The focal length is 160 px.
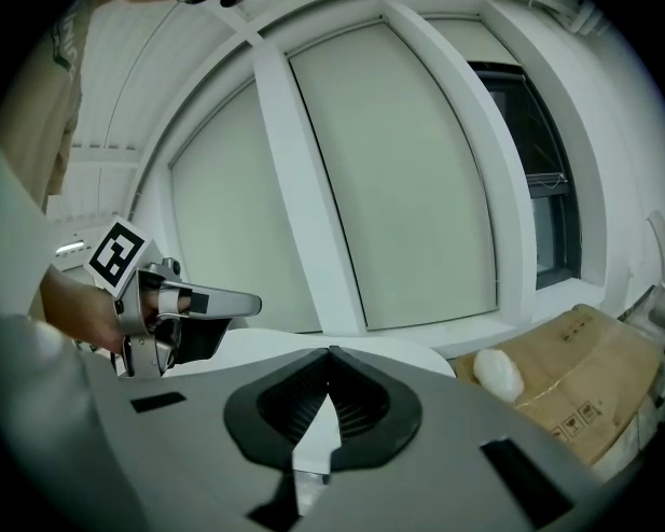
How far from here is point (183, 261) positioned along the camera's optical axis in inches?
55.00

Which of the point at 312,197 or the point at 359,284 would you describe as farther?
the point at 359,284

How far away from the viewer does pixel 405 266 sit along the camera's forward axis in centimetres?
82.2

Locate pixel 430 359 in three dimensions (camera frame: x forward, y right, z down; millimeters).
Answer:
(534, 385, 365)

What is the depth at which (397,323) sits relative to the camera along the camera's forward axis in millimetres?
903

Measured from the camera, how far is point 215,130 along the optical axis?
3.199ft

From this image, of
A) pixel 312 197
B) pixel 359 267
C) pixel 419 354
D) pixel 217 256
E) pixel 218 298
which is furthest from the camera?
pixel 217 256

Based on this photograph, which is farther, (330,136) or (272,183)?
(272,183)

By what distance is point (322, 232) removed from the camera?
757mm

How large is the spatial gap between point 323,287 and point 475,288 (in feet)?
2.710

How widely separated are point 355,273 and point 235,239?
2.997 feet

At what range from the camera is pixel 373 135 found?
70.9 cm

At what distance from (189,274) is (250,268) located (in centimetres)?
103.0

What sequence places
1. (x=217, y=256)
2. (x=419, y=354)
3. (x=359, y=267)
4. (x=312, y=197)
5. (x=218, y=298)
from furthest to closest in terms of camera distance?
(x=217, y=256) > (x=359, y=267) > (x=312, y=197) > (x=419, y=354) > (x=218, y=298)

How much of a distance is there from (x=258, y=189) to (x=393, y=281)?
1026 millimetres

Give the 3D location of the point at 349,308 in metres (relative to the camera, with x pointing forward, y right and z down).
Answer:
(0.802, 0.087, 0.214)

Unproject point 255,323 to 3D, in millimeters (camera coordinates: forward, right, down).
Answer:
(1241, -635, 481)

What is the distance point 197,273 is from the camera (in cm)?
137.9

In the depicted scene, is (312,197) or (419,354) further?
(312,197)

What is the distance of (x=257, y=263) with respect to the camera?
1.093m

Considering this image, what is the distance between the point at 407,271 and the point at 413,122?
2.615 ft

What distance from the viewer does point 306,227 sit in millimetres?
777

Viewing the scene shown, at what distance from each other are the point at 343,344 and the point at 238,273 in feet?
3.112
